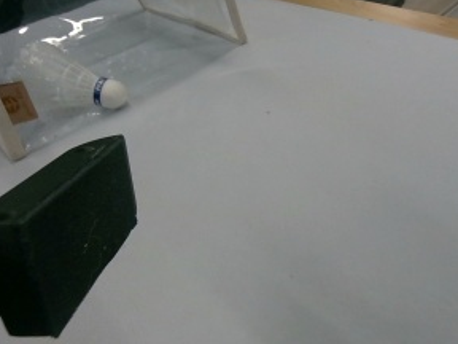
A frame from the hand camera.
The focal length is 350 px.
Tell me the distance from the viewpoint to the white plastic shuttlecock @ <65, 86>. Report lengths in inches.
11.4 in
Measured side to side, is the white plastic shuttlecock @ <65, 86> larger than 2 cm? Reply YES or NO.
YES
